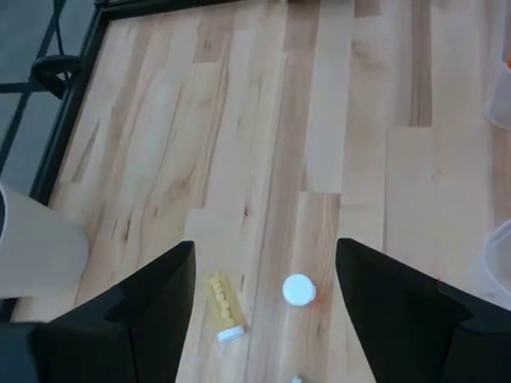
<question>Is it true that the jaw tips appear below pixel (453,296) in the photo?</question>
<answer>No</answer>
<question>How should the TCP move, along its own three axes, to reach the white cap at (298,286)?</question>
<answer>Right: 4.6 cm, then down: 11.8 cm, then forward: 15.3 cm</answer>
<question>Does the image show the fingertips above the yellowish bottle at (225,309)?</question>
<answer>Yes</answer>
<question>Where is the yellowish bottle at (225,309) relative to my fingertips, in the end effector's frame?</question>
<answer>Left: 1.9 cm, then down: 18.4 cm, then forward: 20.7 cm</answer>
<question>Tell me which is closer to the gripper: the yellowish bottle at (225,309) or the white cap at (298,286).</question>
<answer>The white cap</answer>
